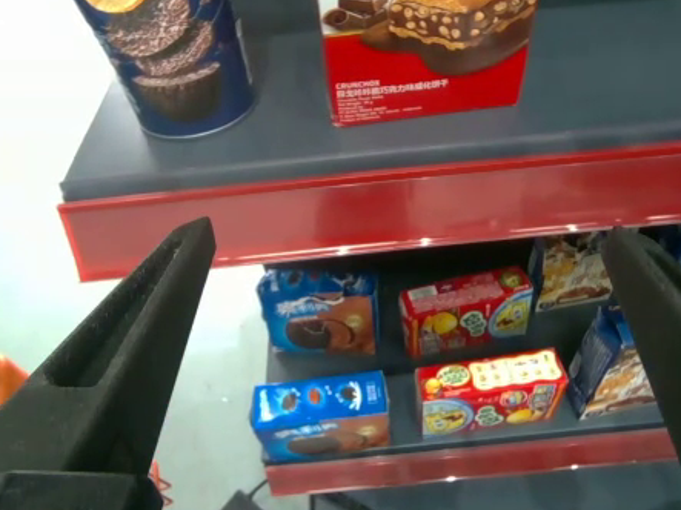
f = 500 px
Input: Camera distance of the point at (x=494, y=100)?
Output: 255 millimeters
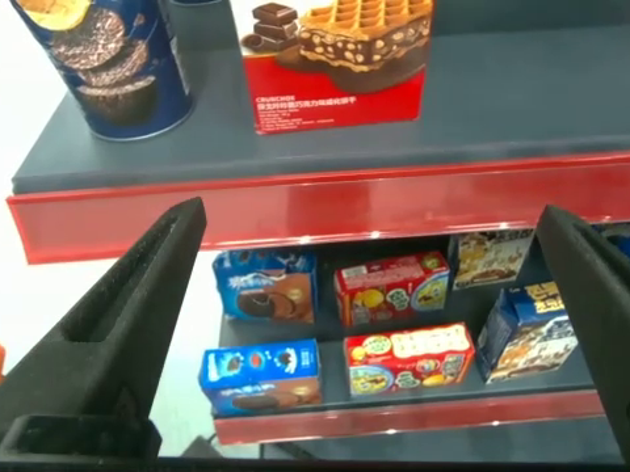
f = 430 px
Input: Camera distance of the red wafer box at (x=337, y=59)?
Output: 225 millimeters
